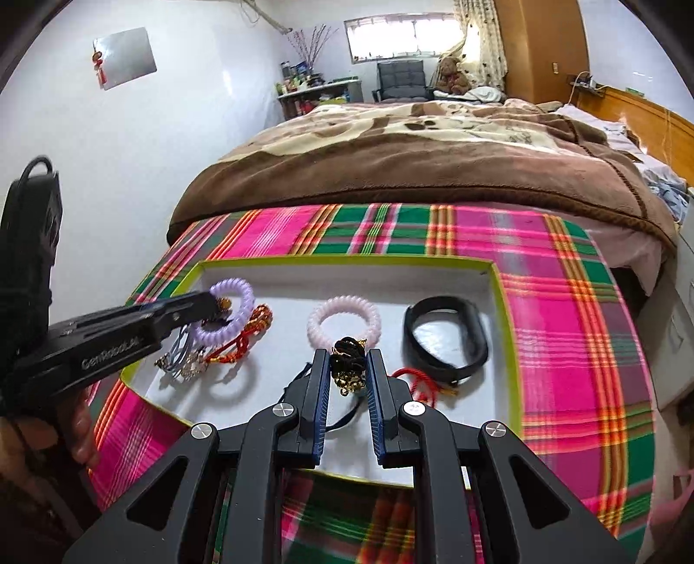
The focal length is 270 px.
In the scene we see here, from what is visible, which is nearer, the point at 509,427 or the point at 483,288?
the point at 509,427

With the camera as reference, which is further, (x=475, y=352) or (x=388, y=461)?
(x=475, y=352)

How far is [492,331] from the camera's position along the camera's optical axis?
0.163 m

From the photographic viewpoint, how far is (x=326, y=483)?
0.122 meters

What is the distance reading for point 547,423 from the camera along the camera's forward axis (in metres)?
0.113

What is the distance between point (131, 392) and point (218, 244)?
23.0 centimetres

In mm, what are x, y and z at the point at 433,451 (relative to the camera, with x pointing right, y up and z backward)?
(23, -42, -58)

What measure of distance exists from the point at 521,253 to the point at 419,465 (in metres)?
0.233

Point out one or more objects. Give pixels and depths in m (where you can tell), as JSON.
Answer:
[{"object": "pink coil hair tie", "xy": [345, 323]}, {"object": "purple tie", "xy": [237, 313]}, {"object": "black wristband", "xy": [447, 339], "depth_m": 0.174}, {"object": "red cord bracelet", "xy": [243, 339]}]

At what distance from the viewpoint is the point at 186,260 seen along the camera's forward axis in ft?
1.085

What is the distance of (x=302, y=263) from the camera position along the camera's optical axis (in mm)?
223

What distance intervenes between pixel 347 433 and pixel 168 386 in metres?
0.160

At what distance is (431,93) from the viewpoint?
1.819m

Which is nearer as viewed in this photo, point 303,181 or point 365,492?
point 365,492

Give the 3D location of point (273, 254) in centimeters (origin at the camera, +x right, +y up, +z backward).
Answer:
(-8.1, 4.2, -29.2)

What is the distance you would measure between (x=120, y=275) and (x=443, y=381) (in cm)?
152.6

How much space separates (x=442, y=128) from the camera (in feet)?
2.466

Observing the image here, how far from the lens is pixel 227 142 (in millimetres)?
1628
